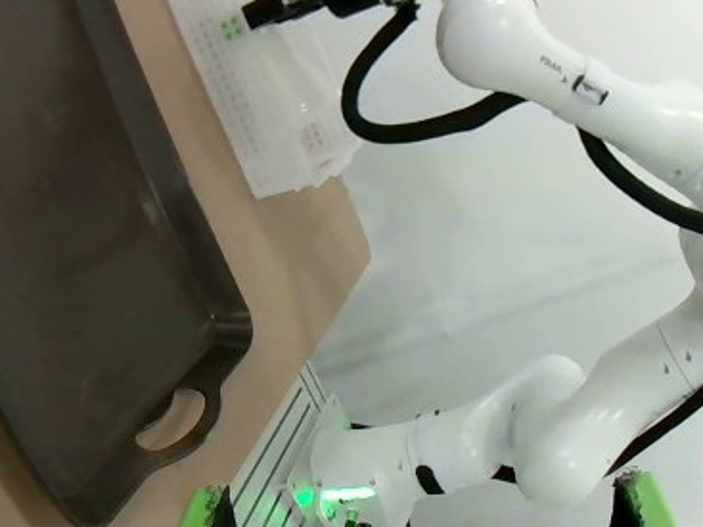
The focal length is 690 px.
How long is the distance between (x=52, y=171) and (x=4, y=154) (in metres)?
0.046

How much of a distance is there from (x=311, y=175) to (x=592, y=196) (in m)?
1.076

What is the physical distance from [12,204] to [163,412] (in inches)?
7.47

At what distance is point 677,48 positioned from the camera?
55.06 inches

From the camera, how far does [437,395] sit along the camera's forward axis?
190.5cm

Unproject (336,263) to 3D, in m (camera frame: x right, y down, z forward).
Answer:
(-0.020, 0.000, 0.908)

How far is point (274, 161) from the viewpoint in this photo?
72.7cm

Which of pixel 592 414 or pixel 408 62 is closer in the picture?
pixel 592 414

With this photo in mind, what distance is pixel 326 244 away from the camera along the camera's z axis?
2.959 feet

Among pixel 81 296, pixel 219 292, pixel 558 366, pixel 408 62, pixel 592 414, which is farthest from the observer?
pixel 408 62

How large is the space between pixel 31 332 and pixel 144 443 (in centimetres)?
11.7

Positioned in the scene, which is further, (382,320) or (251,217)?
(382,320)

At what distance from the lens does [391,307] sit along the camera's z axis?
1.848 m

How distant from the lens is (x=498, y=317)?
1790mm

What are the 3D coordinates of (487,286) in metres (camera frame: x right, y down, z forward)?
(0.350, 0.058, 1.768)

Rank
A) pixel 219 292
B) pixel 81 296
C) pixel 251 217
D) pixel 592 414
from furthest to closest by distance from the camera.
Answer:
pixel 592 414 → pixel 251 217 → pixel 219 292 → pixel 81 296

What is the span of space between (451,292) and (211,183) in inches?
47.28

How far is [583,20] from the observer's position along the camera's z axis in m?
1.448

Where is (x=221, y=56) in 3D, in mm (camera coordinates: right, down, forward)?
(-135, -212, 688)

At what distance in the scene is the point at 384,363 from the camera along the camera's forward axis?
1.906 m

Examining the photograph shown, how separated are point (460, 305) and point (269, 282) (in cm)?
114.5

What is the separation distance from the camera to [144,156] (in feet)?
1.860

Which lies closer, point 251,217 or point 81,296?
point 81,296
